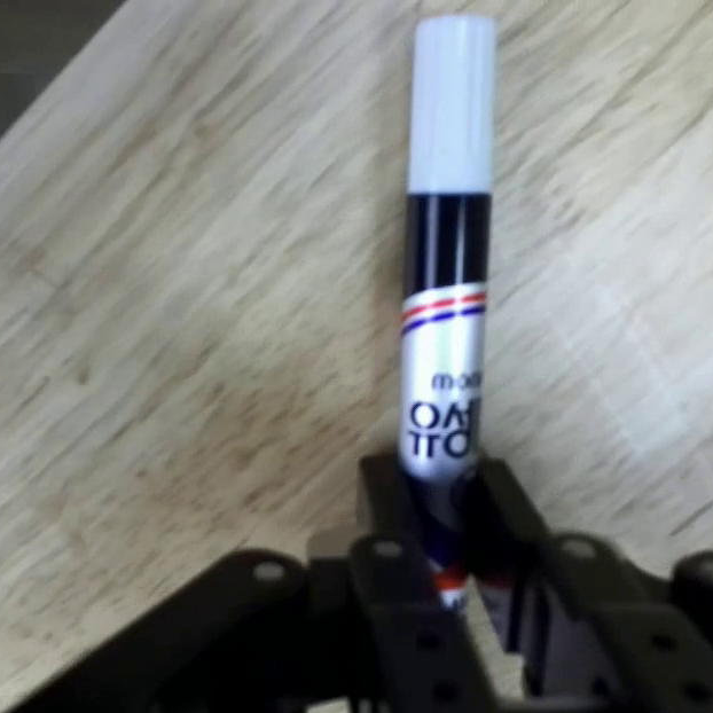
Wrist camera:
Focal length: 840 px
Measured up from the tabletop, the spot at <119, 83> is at 0.0 centimeters.
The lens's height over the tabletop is 16.3 centimeters.
